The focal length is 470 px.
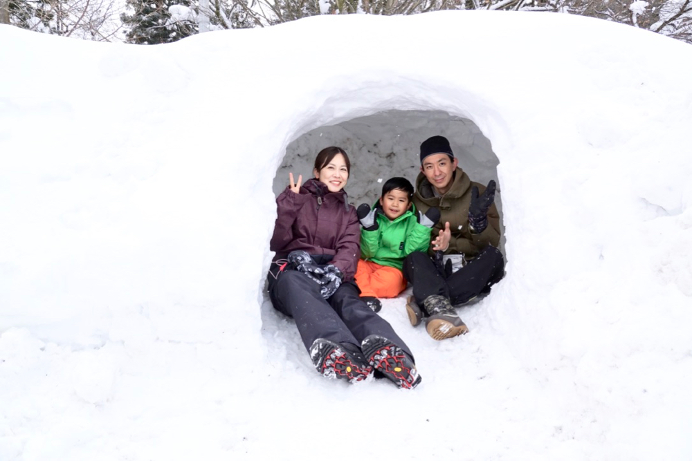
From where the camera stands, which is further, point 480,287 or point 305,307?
point 480,287

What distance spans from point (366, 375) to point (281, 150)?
1428 mm

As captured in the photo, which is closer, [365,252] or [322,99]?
[322,99]

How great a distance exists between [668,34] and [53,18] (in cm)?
1215

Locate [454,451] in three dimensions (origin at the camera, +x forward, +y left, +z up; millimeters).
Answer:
(2004, -460, -941)

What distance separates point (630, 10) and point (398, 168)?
637cm

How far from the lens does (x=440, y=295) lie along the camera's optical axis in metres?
3.08

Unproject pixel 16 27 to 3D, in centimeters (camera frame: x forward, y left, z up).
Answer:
(304, 213, 131)

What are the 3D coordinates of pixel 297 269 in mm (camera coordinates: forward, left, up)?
(2904, 296, -239)

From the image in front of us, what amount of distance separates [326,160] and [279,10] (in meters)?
6.30

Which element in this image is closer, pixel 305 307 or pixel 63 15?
pixel 305 307

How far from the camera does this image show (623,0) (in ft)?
27.7

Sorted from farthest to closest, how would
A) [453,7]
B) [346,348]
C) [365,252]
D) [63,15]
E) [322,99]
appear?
[63,15] → [453,7] → [365,252] → [322,99] → [346,348]

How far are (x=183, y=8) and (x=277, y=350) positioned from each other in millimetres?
9311

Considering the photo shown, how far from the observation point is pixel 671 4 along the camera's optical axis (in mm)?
8539

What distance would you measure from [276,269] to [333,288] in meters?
0.38

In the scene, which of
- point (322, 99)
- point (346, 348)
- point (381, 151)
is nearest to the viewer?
point (346, 348)

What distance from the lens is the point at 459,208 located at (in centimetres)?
355

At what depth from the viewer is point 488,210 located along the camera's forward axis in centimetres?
336

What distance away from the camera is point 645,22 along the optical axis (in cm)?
895

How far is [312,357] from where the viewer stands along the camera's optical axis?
7.61 feet

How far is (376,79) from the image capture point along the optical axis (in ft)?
10.1

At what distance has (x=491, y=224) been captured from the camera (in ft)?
11.3
